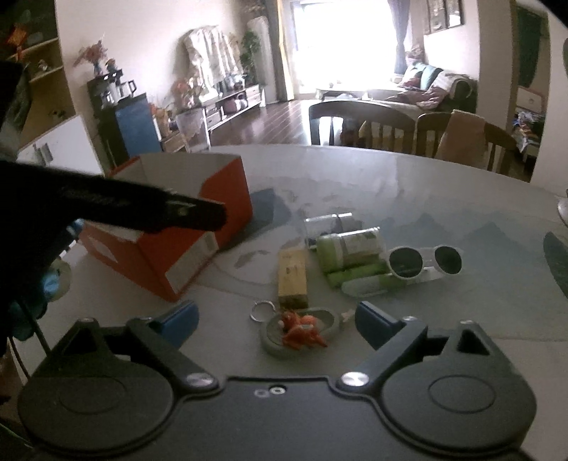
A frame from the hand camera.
Operator: For my lab report, what is the width of the bottle seen at [346, 250]? Tell me briefly.
Robot: Just about 43 mm.
Operator: how far away is the box seen at [162, 261] from the bottle seen at [346, 250]
Tell me briefly.
Robot: Straight line: 217 mm.
